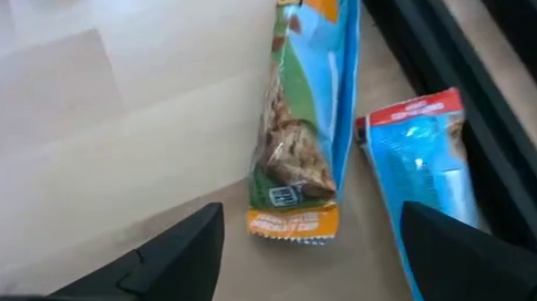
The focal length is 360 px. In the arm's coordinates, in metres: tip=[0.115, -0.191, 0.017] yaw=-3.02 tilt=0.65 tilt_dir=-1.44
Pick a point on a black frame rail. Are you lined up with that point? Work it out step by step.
Black frame rail: pixel (478, 94)
Spot straight below the gripper: (320, 223)
Gap right in the picture ~ 0.063 m
Gap up in the picture ~ 0.050 m
Picture right, in the arm's axes = (cos(yaw), sin(yaw)) = (cos(-3.02), sin(-3.02)) = (-0.993, -0.121)
Picture up, in the arm's axes = (-sin(yaw), cos(yaw)) = (0.121, -0.993)
Move = gap right * picture right + gap up * picture up = 0.063 * (-0.993, -0.121) + 0.050 * (0.121, -0.993) = (-0.057, -0.057) m
Target = tip + move = (0.115, -0.191) + (-0.057, -0.057) = (0.058, -0.248) m
Length of the move = sqrt((-0.057)**2 + (-0.057)**2) = 0.081 m
Lined up (within 0.02 m)? 0.081 >= 0.02, so no
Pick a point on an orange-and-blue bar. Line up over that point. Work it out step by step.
Orange-and-blue bar: pixel (303, 106)
Spot straight below the gripper: (320, 223)
Gap right in the picture ~ -0.005 m
Gap up in the picture ~ 0.040 m
Picture right, in the arm's axes = (cos(yaw), sin(yaw)) = (cos(-3.02), sin(-3.02)) = (-0.993, -0.121)
Picture up, in the arm's axes = (-sin(yaw), cos(yaw)) = (0.121, -0.993)
Move = gap right * picture right + gap up * picture up = -0.005 * (-0.993, -0.121) + 0.040 * (0.121, -0.993) = (0.010, -0.039) m
Target = tip + move = (0.115, -0.191) + (0.010, -0.039) = (0.125, -0.230) m
Length of the move = sqrt(0.010**2 + (-0.039)**2) = 0.040 m
Already lined up (within 0.02 m)? 0.040 >= 0.02, so no
